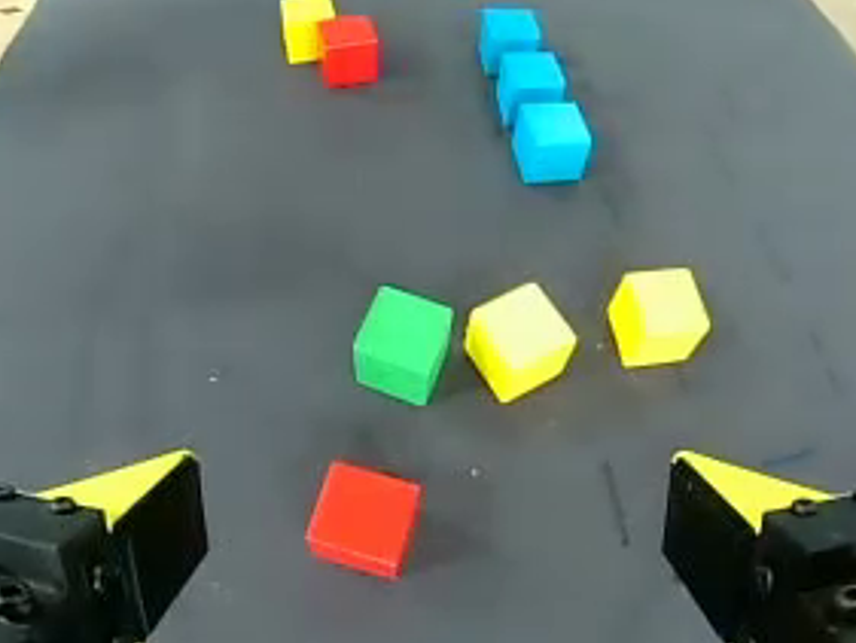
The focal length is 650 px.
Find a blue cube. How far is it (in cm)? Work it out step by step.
Pixel: (549, 129)
Opposite edges: (551, 102), (551, 181)
Apparent span = 181 - 102 = 79 px
True span: about 4.0 cm
Depth = focal length * true span / apparent span = 650 * 4.0 / 79 = 32.9 cm
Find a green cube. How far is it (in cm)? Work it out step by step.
Pixel: (400, 342)
Opposite edges: (384, 391), (420, 296)
Apparent span = sqrt((420 - 384)^2 + (391 - 296)^2) = 102 px
True span: about 3.8 cm
Depth = focal length * true span / apparent span = 650 * 3.8 / 102 = 24.2 cm
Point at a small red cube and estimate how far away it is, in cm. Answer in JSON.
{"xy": [367, 510], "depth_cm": 19.2}
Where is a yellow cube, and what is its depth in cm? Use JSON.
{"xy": [659, 318], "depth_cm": 24.8}
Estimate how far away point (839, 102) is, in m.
0.41
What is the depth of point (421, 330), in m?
0.23
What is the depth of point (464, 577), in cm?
20.7
